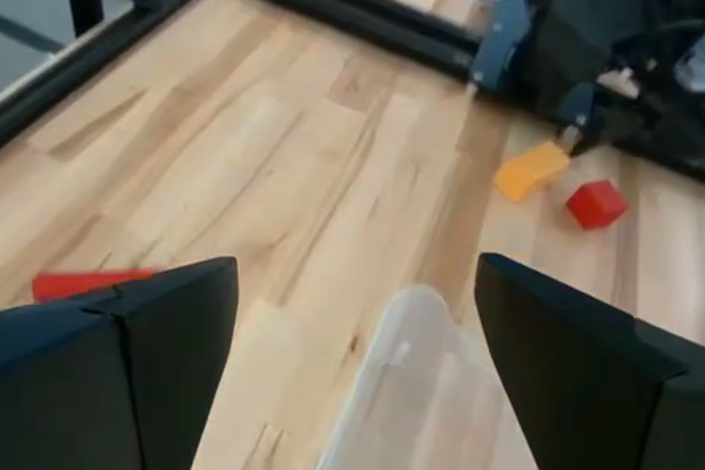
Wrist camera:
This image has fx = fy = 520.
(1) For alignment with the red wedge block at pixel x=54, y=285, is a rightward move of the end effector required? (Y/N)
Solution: N
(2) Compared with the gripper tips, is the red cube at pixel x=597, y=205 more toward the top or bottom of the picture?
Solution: top
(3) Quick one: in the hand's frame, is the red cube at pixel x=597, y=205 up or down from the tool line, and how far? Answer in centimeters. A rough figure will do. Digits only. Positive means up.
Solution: -10
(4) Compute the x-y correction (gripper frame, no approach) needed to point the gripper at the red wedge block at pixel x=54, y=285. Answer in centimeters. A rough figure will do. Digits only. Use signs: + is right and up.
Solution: (-16, -10)
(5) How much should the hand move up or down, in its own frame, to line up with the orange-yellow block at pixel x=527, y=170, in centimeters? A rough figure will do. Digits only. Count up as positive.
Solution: -8
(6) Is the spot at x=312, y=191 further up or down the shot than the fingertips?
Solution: up
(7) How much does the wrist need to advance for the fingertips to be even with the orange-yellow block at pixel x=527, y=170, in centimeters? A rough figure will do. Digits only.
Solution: 32
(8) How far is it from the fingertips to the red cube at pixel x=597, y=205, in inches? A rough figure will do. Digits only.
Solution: 15
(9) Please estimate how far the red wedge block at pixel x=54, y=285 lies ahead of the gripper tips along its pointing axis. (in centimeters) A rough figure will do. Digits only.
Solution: 17
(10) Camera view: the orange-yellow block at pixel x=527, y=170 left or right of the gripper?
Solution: right
